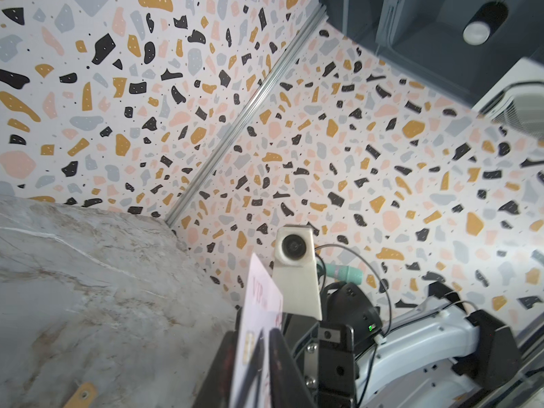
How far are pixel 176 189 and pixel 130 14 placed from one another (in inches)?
19.86

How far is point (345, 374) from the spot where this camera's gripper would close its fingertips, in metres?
0.131

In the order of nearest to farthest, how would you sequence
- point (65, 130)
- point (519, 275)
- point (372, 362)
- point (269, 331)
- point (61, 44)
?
point (269, 331) → point (372, 362) → point (61, 44) → point (65, 130) → point (519, 275)

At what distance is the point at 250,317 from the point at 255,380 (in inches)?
0.89

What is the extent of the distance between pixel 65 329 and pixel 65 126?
0.385 meters

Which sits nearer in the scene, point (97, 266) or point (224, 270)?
point (97, 266)

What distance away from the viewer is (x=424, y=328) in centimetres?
32.0

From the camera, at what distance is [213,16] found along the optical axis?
593 mm

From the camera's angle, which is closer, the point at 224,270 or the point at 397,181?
the point at 397,181

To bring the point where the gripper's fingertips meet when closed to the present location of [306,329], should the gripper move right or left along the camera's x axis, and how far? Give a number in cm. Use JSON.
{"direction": "right", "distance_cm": 3.4}

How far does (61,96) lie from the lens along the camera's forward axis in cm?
43.0

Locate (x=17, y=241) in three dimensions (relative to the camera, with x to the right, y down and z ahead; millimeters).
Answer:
(-446, 60, 362)

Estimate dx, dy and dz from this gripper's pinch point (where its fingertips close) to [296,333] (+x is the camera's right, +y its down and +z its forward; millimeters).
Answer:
(27, 32, 73)

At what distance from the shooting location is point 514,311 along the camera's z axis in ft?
2.141

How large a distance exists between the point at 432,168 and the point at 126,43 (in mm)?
875

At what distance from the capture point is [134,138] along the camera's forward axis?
0.599 metres

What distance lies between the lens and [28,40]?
14.15 inches

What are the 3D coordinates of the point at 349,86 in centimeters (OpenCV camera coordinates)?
(26.6, -38.3, 85.4)

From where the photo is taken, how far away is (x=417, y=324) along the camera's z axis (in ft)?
1.066

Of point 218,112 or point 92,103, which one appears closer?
point 92,103

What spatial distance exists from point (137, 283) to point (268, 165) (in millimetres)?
560

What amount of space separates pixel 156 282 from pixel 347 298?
47.2cm

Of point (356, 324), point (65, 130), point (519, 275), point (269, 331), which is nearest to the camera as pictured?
point (269, 331)

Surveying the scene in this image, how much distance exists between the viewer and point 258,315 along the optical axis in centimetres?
8.3

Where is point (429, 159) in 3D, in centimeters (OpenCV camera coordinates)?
(48.7, -12.7, 77.0)

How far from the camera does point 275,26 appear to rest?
2.573 ft

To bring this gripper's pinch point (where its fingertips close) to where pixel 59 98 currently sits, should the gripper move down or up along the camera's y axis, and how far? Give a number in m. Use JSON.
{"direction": "up", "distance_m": 0.251}
